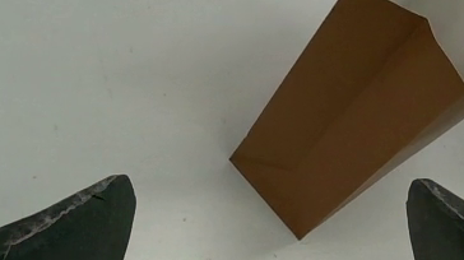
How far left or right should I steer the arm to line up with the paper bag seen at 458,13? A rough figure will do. Right by 17 cm
